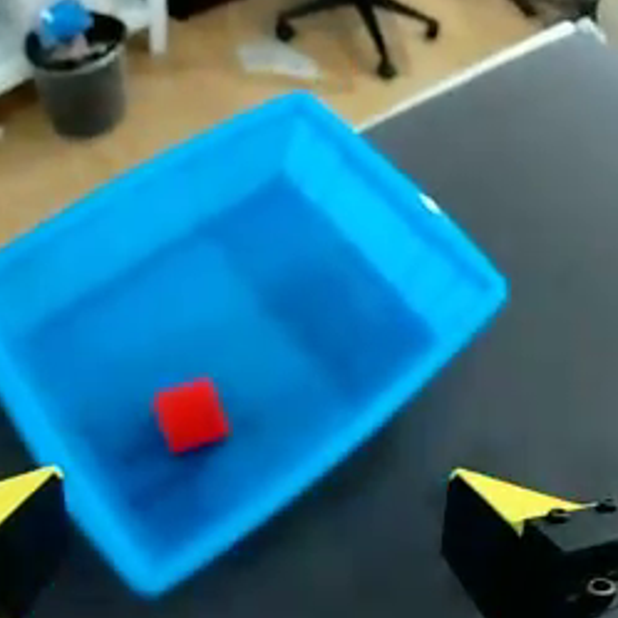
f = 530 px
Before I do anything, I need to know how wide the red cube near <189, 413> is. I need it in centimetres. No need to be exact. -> 3
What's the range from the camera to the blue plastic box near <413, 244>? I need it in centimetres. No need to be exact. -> 29
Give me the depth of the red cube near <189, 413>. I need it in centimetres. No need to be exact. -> 24
